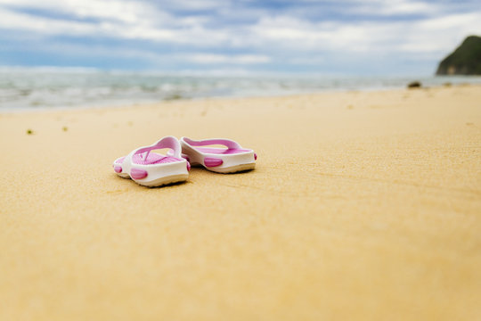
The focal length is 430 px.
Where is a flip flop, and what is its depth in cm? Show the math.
Pixel: (154, 164)
Edge pixels: (113, 168), (187, 161)
Size in pixels = √((187 − 113)² + (168 − 161)²) = 74 px
Actual size ≈ 15.0 cm
Depth = focal length × actual size ÷ size in pixels = 430 × 15.0 ÷ 74 = 87.2 cm
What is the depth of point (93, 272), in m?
0.604
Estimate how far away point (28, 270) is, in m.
0.613
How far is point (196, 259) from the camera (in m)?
0.619
